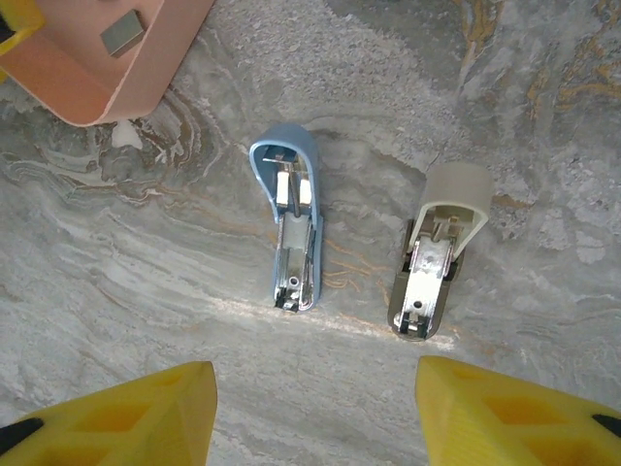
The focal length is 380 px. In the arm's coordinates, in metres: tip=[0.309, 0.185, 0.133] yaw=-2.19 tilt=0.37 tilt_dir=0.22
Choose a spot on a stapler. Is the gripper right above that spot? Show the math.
Stapler: at (291, 233)
Where the gripper would land: (374, 256)
Gap right in the image: about -0.041 m
Gap up in the image: about 0.015 m
Image right, in the arm's axes = (cos(yaw), sin(yaw)) = (cos(-2.19), sin(-2.19)) = (-0.580, -0.814)
Image up, in the arm's axes = (-sin(yaw), cos(yaw)) = (0.814, -0.580)
Move = gap right * image right + gap up * image up = -0.041 * (-0.580, -0.814) + 0.015 * (0.814, -0.580) = (0.036, 0.025) m
Goal = tip + move = (0.309, 0.185) + (0.036, 0.025) = (0.345, 0.210) m
Distance to move = sqrt(0.036^2 + 0.025^2) = 0.044 m
Lined up (within 0.02 m)? 0.044 >= 0.02, so no
